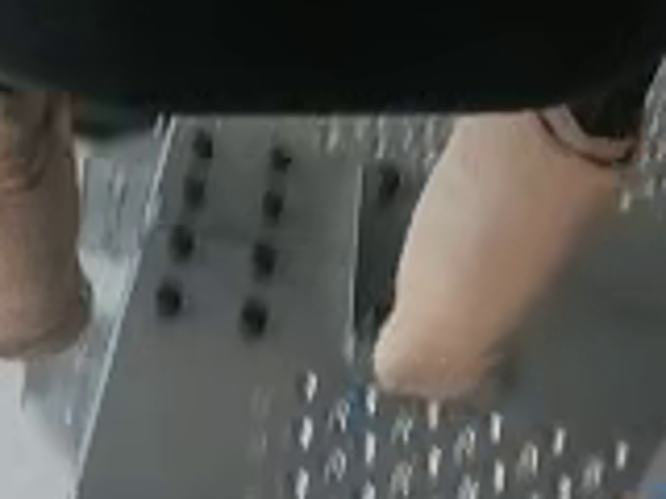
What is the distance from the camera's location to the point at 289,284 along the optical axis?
44.3 centimetres

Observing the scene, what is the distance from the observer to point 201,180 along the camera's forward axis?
47.5cm

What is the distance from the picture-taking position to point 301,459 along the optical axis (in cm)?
38.6

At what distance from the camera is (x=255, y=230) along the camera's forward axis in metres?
0.46

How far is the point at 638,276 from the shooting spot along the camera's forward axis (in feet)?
1.61

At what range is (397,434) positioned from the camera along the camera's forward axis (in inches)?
15.92

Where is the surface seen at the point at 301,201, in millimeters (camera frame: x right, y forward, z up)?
(-12, 481, 18)

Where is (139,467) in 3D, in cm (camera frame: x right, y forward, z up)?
(-5.7, 36.8, -6.4)

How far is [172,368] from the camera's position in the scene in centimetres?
40.1

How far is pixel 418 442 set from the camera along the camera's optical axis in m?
0.40

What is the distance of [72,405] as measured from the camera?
0.43 meters

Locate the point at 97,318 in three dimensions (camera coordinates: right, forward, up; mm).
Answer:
(-81, 432, -24)
